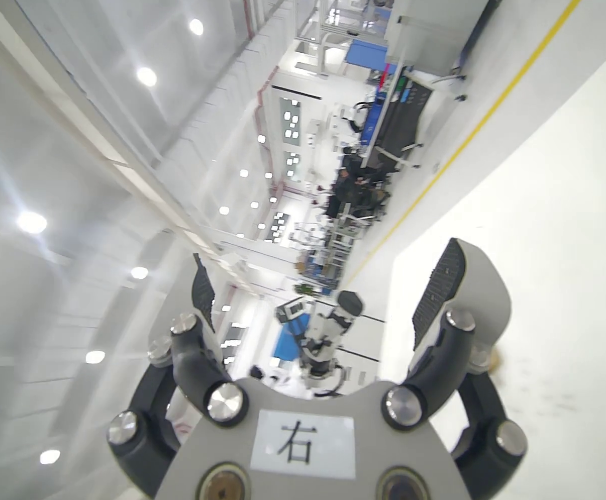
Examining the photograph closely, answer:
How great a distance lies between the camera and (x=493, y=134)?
61.74 inches

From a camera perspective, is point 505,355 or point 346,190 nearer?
point 505,355

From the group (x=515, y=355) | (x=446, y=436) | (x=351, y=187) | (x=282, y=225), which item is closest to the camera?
(x=515, y=355)

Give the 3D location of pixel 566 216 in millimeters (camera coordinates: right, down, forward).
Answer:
(287, -35, 240)

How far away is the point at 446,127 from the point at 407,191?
3.199ft

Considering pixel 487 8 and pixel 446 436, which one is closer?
pixel 446 436

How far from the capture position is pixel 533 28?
128.8cm

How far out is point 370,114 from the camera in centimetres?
260.0

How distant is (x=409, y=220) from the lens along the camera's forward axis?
2.899 metres

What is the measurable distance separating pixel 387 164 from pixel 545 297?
3816 millimetres

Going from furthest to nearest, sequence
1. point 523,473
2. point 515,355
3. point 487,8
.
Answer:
point 487,8, point 515,355, point 523,473

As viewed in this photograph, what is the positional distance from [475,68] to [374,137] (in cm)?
110.3

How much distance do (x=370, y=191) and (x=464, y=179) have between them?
245.2cm

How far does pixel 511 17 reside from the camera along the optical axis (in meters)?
1.543

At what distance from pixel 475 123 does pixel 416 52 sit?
1.159m

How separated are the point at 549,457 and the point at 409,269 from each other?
0.483 metres

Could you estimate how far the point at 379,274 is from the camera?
351.2cm

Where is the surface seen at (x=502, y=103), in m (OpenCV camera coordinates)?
(1.385, -1.013, 1.520)

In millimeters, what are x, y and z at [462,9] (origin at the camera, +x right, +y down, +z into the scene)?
(1454, -2187, 1900)

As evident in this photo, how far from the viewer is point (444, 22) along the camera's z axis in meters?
2.021

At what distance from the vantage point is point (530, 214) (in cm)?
29.1

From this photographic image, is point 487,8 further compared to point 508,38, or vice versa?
point 487,8

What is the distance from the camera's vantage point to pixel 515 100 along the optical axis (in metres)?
1.390
